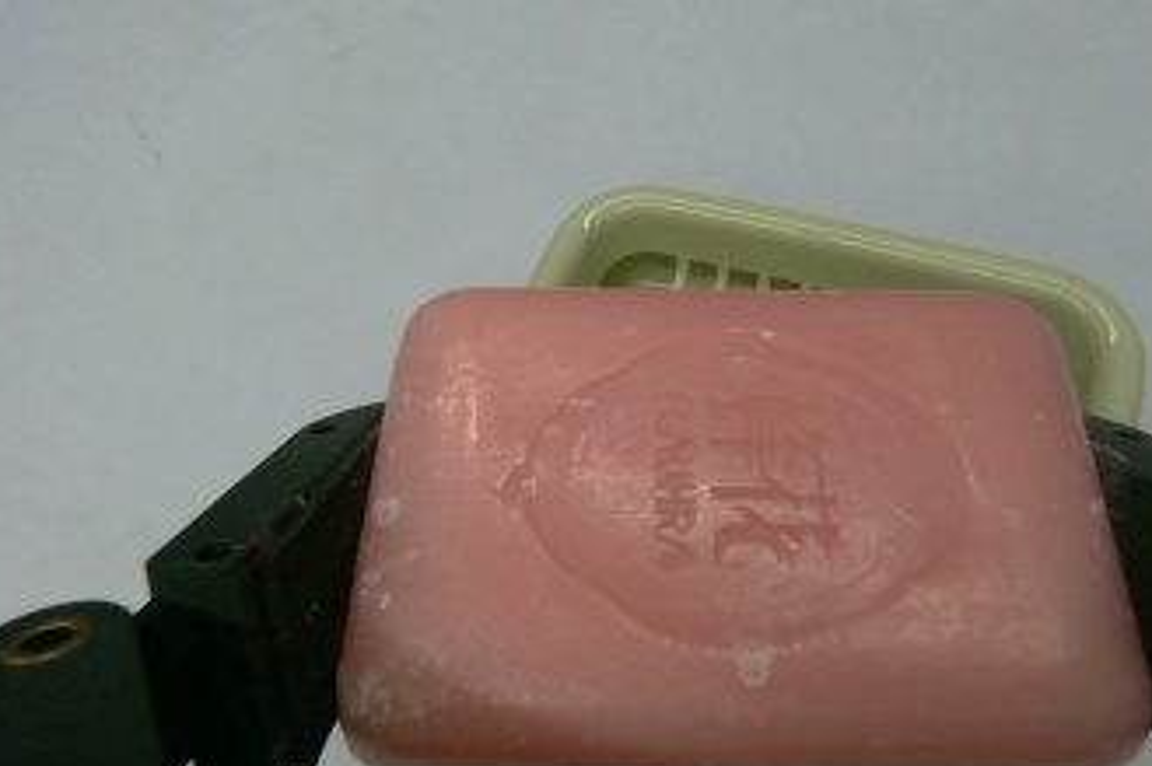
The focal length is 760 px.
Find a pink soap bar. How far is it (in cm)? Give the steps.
Pixel: (737, 557)
Opposite edges: (366, 529), (1109, 534)
Apparent size = sqrt((1109 - 366)**2 + (534 - 529)**2) = 743 px
True size ~ 7.1 cm
Depth = focal length * true size / apparent size = 760 * 7.1 / 743 = 7.3 cm
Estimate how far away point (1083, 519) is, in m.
0.072
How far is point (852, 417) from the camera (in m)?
0.075
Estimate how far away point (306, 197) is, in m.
0.235
